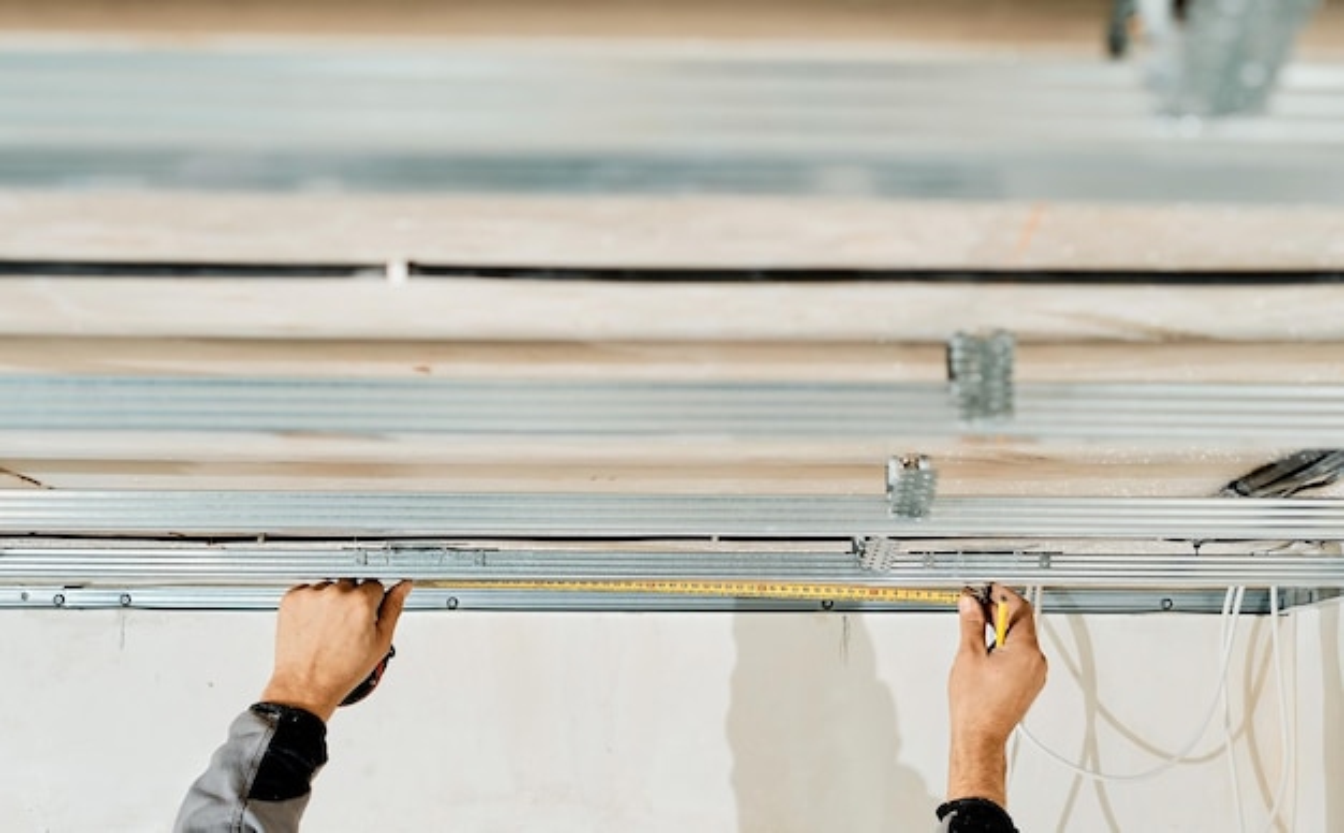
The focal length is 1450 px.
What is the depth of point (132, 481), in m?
1.102
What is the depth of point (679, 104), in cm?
65.0
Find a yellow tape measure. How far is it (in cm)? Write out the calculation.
Location: (724, 591)
Edge pixels: (415, 582), (960, 595)
Apparent size = sqrt((960 - 415)^2 + (595 - 582)^2) = 545 px
Real size ≈ 53.6 cm
Depth = focal length * real size / apparent size = 1450 * 53.6 / 545 = 142.6 cm
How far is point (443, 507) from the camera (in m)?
1.076
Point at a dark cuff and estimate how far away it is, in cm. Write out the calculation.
Location: (288, 752)
Edge pixels: (278, 799), (299, 709)
Apparent size = sqrt((299 - 278)^2 + (799 - 709)^2) = 92 px
Real size ≈ 6.9 cm
Depth = focal length * real size / apparent size = 1450 * 6.9 / 92 = 108.8 cm
